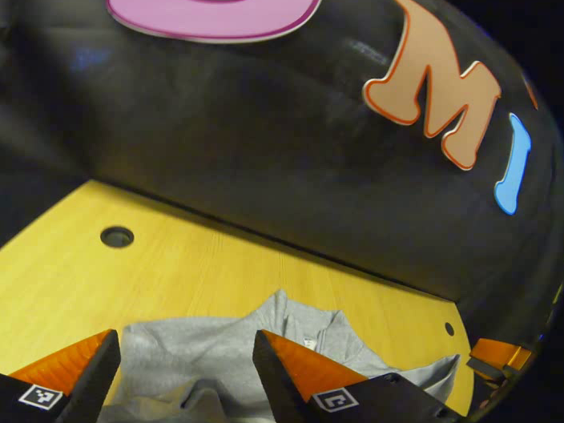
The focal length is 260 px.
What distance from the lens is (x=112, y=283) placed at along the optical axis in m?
0.246

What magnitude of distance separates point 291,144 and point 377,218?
0.683ft

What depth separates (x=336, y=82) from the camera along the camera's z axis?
0.889 feet

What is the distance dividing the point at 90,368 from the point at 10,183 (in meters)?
0.426

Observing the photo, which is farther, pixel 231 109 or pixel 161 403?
pixel 231 109

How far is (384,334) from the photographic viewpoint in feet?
1.345

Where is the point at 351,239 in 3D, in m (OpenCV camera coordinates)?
(0.126, 0.053, 0.447)

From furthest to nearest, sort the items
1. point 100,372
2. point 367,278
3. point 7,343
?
point 367,278 → point 7,343 → point 100,372

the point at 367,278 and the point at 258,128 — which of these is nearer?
the point at 258,128

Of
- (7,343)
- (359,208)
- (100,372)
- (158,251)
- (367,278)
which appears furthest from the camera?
(367,278)

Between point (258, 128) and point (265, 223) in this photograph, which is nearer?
point (258, 128)

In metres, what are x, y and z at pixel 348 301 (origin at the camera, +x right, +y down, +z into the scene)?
(0.135, 0.179, 0.442)

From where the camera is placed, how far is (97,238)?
285 mm

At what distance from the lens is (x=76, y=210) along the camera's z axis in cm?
30.4

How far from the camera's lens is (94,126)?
0.831 ft

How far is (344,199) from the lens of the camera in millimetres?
397

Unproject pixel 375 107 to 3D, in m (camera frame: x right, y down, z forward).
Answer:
(0.132, -0.148, 0.295)

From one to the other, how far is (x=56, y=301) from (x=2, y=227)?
0.273m

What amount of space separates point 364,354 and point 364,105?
38.7 centimetres

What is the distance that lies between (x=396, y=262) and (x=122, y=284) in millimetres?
502

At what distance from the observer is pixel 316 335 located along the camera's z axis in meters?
0.334

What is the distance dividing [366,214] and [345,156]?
0.401ft

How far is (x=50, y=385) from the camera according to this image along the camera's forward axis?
0.139 ft
